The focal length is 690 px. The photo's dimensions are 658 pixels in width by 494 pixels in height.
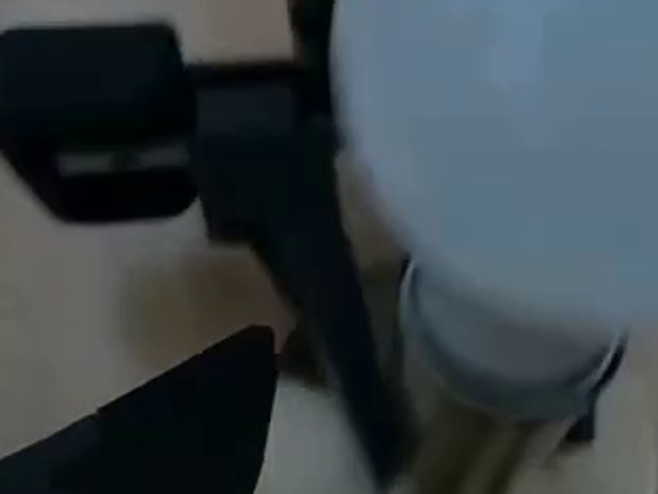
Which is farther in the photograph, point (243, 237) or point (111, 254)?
point (111, 254)

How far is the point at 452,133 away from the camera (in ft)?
0.21

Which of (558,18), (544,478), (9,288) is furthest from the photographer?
(9,288)

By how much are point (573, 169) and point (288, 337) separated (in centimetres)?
14.4

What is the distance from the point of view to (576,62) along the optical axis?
2.35 inches

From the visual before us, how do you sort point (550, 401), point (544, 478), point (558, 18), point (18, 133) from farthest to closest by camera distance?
1. point (544, 478)
2. point (18, 133)
3. point (550, 401)
4. point (558, 18)

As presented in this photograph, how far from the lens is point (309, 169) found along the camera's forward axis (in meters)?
0.16

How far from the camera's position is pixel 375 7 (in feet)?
0.22

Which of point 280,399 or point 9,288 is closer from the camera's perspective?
point 280,399

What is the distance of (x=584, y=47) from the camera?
59 mm

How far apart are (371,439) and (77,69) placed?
0.10 m

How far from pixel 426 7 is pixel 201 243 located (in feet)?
0.54

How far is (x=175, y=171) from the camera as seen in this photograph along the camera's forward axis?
17.8 centimetres

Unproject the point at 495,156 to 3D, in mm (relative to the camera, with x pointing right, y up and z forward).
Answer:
(16, 9, 65)

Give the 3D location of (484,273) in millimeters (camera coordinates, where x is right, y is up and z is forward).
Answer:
(16, -3, 71)

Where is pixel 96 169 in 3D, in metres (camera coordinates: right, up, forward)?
(-0.053, 0.018, 0.168)

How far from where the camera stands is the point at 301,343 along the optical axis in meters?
0.20

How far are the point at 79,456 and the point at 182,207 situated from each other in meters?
0.14

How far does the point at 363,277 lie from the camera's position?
0.21m

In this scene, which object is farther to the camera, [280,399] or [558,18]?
[280,399]

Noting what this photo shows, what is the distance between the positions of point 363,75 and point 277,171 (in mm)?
88

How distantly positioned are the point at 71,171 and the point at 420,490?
4.45 inches

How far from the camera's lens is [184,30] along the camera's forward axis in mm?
271
